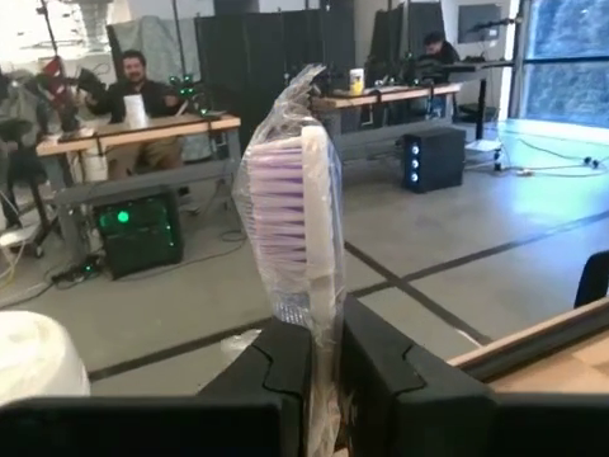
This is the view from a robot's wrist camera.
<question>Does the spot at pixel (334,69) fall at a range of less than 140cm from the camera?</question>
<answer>no</answer>
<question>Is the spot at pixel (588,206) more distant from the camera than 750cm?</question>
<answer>no</answer>
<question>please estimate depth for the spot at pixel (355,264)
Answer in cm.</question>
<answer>254.7cm</answer>
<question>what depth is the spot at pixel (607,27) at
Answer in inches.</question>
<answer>164.9in</answer>
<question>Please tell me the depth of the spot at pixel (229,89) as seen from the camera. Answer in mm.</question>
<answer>4354mm</answer>
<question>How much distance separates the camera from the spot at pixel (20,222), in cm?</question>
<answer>336.3cm</answer>
